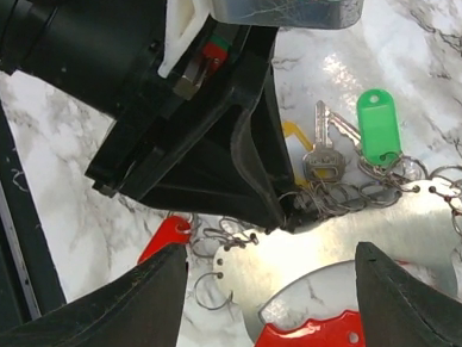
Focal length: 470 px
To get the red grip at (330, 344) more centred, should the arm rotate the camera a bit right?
yes
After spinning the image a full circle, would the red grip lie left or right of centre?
right
